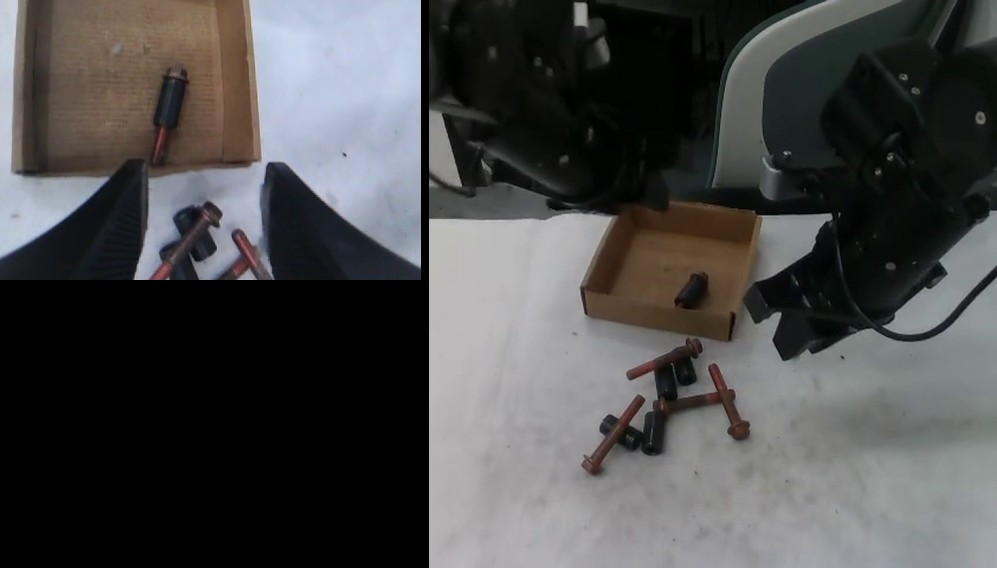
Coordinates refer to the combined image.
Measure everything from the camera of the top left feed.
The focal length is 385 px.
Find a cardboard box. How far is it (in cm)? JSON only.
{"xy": [238, 70], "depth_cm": 28.9}
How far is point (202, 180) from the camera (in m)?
0.287
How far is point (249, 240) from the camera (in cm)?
28.9
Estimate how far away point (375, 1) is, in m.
0.392
